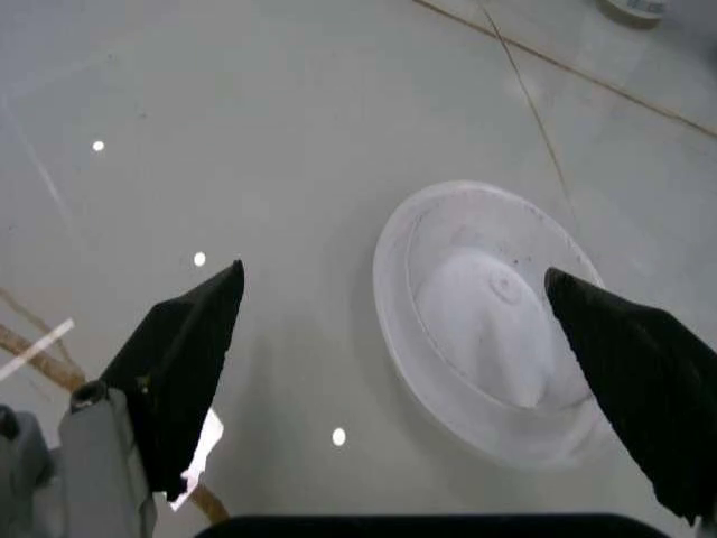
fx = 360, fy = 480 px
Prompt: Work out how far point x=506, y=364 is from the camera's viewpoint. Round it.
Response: around 14 cm

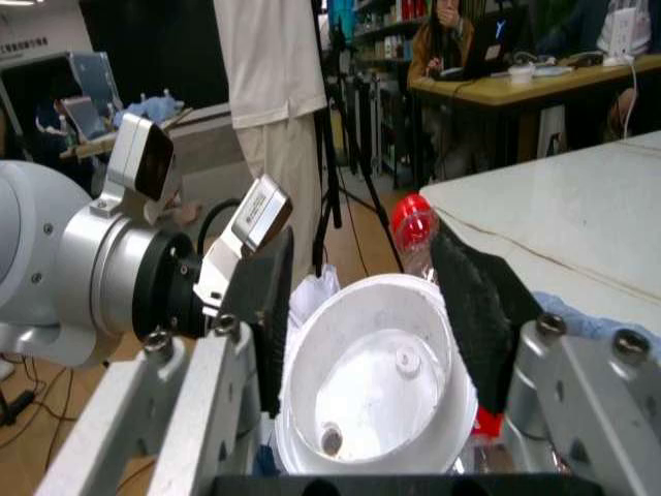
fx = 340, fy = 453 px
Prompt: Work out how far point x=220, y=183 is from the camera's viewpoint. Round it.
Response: around 371 cm

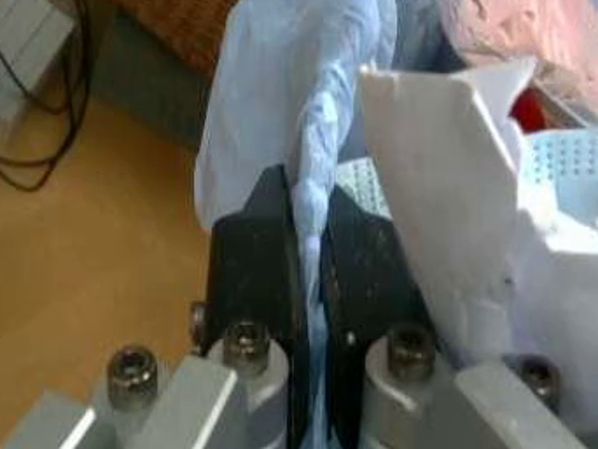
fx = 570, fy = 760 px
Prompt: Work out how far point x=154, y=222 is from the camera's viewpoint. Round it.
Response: around 105 cm

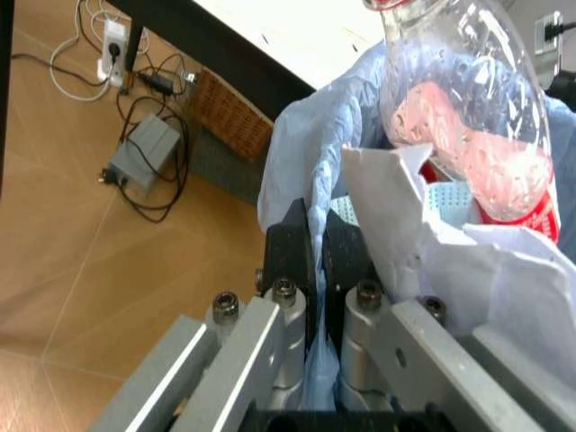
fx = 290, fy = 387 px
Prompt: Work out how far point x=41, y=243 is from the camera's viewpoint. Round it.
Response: around 77 cm

